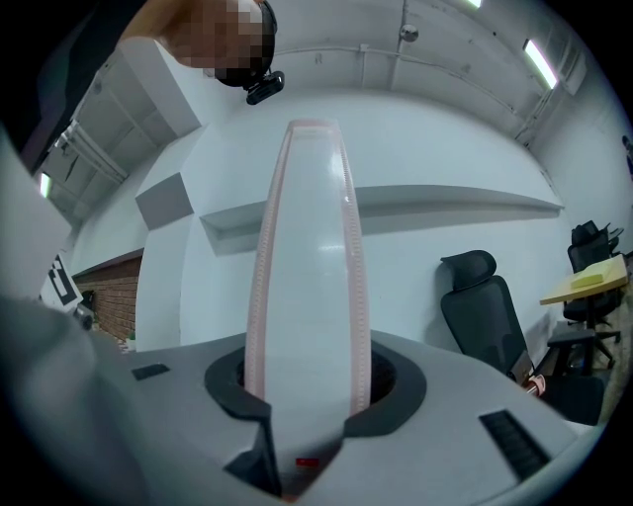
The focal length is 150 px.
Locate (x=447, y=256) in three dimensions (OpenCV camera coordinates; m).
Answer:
(0.669, 0.024, 0.615)

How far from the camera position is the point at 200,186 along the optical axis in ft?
2.007

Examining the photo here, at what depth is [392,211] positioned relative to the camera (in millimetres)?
716

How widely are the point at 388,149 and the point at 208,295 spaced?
1.180m

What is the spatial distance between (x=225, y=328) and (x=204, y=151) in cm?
93.3

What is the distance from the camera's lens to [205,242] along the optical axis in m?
0.635

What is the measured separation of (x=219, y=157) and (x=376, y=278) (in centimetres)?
109.4

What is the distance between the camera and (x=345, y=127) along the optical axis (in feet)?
2.479

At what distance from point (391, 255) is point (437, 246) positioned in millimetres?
279

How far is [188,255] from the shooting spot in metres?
0.520

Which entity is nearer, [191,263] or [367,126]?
[191,263]

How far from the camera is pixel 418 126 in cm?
78.5

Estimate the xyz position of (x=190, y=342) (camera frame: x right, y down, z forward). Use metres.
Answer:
(-0.495, 0.358, 0.428)

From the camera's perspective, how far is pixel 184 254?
0.503 meters

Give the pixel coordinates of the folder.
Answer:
[309,278]

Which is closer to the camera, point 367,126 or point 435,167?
point 435,167

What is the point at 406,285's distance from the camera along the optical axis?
588mm

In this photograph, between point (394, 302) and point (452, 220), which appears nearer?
point (394, 302)
